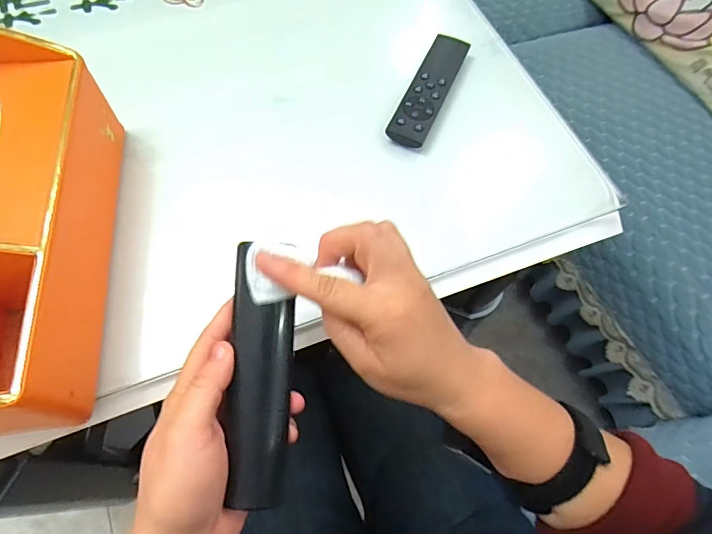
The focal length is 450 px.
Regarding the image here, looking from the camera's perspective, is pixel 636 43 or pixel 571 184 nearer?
pixel 571 184

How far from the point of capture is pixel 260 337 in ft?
0.91

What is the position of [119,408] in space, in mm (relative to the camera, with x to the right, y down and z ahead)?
(-172, 103, 328)

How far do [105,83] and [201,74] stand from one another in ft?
0.31

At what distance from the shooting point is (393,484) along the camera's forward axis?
19.87 inches

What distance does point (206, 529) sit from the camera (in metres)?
0.24

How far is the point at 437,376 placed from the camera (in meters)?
0.27

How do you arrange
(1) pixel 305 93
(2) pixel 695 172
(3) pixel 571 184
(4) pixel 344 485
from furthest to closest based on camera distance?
(2) pixel 695 172 → (4) pixel 344 485 → (1) pixel 305 93 → (3) pixel 571 184

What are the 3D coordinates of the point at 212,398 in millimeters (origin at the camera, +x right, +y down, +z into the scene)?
(-79, 72, 247)

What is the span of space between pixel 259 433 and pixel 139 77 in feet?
1.29

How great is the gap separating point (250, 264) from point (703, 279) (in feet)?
2.39

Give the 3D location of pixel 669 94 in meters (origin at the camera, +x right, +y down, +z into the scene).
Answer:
(0.618, -0.340, 0.887)

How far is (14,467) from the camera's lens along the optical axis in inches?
21.05

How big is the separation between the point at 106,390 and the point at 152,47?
0.37m

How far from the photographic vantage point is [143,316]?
0.35 m

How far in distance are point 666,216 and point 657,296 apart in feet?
0.45

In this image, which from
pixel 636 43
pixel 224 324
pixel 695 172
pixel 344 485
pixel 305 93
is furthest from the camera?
pixel 636 43

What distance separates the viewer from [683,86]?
88.6 cm

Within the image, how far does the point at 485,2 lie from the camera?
99.2cm

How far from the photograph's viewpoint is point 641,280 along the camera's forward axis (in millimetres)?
719

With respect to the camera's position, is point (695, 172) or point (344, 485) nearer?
point (344, 485)

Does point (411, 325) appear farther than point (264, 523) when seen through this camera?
No

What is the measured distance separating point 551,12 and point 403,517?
100.7 cm
